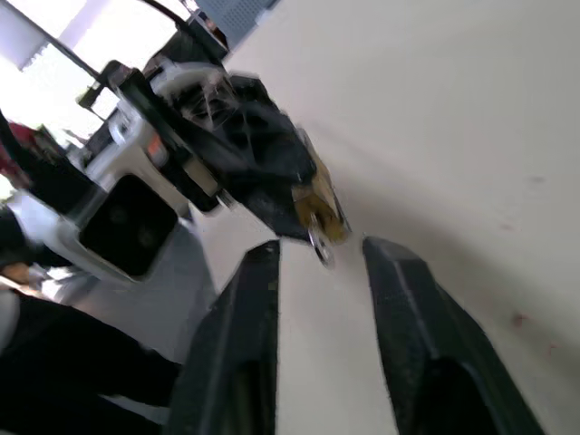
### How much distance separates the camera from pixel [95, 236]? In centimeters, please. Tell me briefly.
15.6 centimeters, roughly.

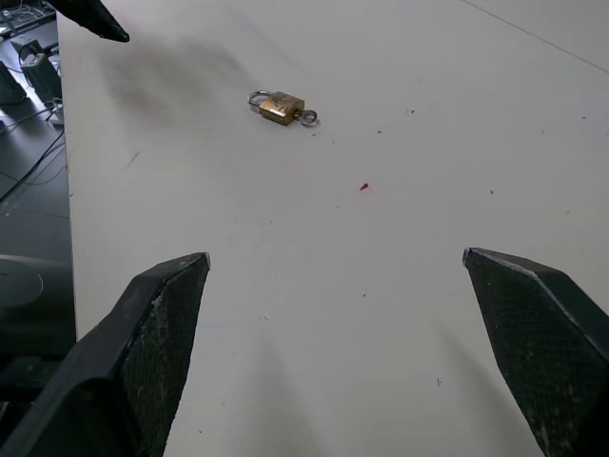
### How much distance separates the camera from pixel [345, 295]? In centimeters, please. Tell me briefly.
16.7 centimeters, roughly.

